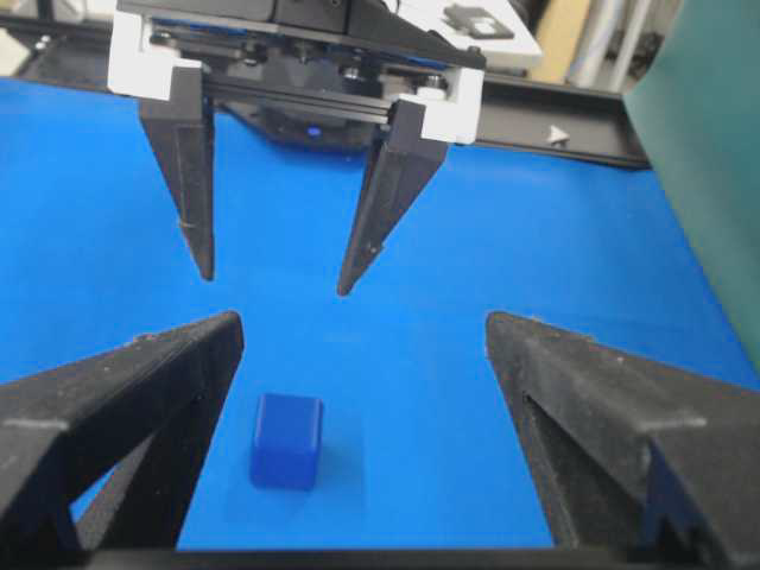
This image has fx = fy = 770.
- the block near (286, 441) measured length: 5.4 cm.
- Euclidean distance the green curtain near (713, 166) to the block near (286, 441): 53.3 cm.
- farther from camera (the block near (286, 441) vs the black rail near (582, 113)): The black rail.
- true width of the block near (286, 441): 3.7 cm.
